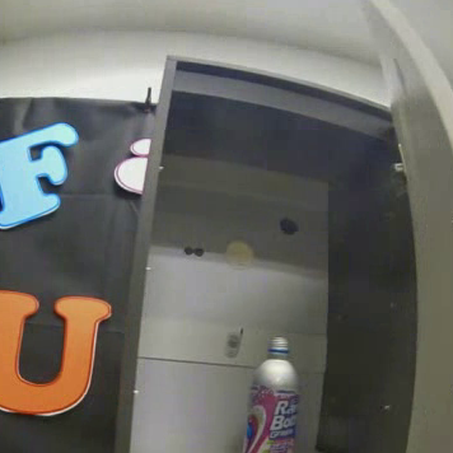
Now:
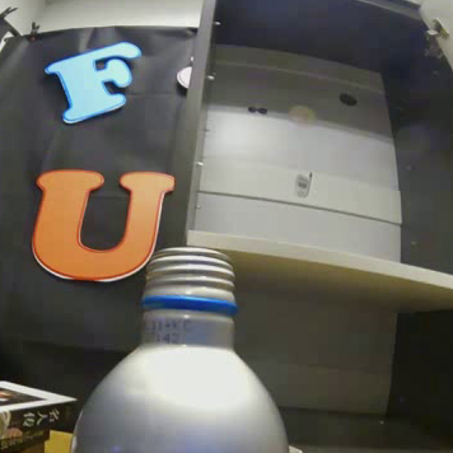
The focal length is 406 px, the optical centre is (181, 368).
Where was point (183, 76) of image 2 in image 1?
[122, 173]
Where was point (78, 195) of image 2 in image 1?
[13, 322]
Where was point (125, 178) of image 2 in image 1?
[60, 304]
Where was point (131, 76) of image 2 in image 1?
[67, 170]
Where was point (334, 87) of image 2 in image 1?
[275, 209]
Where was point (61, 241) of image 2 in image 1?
[0, 372]
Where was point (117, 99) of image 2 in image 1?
[51, 201]
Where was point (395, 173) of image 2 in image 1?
[325, 318]
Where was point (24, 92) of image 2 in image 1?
out of view
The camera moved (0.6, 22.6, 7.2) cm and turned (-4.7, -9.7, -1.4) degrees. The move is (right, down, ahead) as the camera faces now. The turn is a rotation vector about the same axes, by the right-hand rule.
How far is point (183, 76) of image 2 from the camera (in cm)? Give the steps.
Match in image 1: (122, 173)
Lens distortion: too large to triangulate
Depth by eye: about 80.1 cm
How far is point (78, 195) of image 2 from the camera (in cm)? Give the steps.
Match in image 1: (13, 322)
Lens distortion: too large to triangulate
Depth by eye: about 76.2 cm
